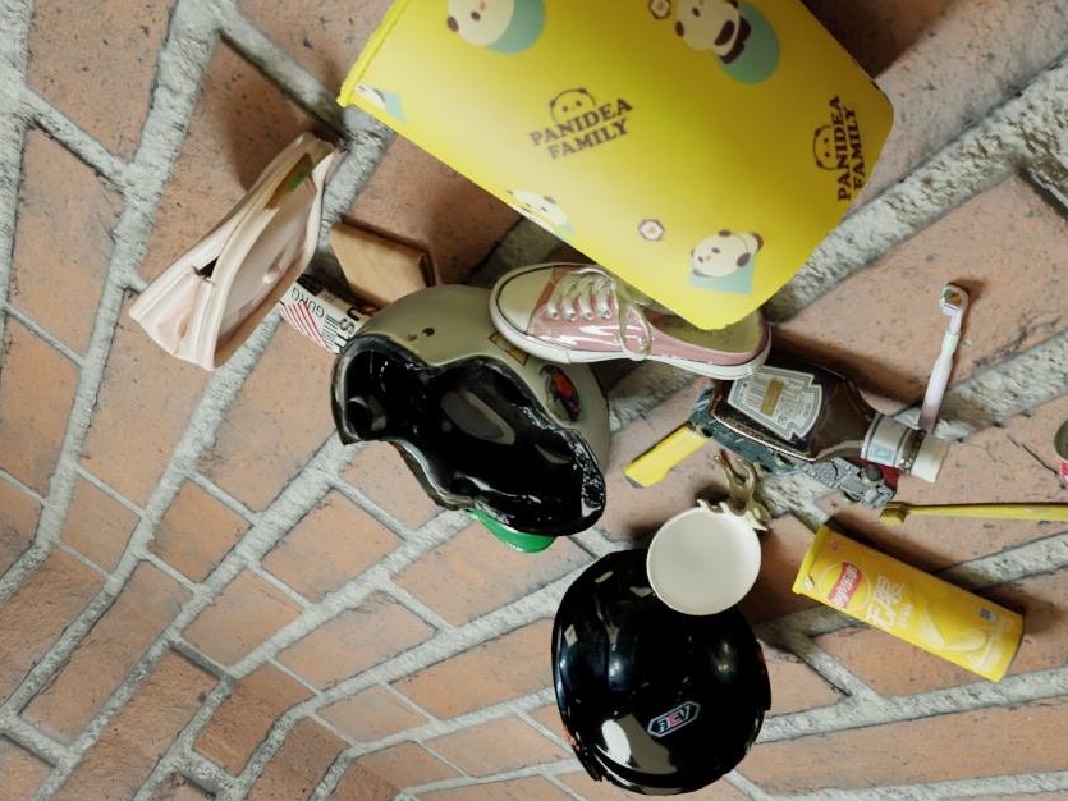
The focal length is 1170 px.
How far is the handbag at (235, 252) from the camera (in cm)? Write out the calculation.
Edges: (338, 152), (151, 339)
Actual size parallel to the image plane ~ 23.4 cm
Size in pixels = sqrt((338 - 151)**2 + (339 - 152)**2) = 264 px
Distance from the camera = focal length * actual size / size in pixels = 1170 * 23.4 / 264 = 103.7 cm
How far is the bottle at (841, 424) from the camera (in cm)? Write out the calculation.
Edges: (719, 380), (939, 472)
Actual size parallel to the image plane ~ 19.5 cm
Size in pixels = sqrt((939 - 719)**2 + (472 - 380)**2) = 238 px
Distance from the camera = focal length * actual size / size in pixels = 1170 * 19.5 / 238 = 95.9 cm
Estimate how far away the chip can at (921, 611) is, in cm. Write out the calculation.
Edges: (804, 555), (1017, 650)
Actual size parallel to the image plane ~ 22.3 cm
Size in pixels = sqrt((1017 - 804)**2 + (650 - 555)**2) = 233 px
Distance from the camera = focal length * actual size / size in pixels = 1170 * 22.3 / 233 = 112.0 cm
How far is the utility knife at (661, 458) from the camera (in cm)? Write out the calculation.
Edges: (630, 483), (702, 431)
Actual size parallel to the image plane ~ 8.9 cm
Size in pixels = sqrt((702 - 630)**2 + (483 - 431)**2) = 89 px
Distance from the camera = focal length * actual size / size in pixels = 1170 * 8.9 / 89 = 117.0 cm
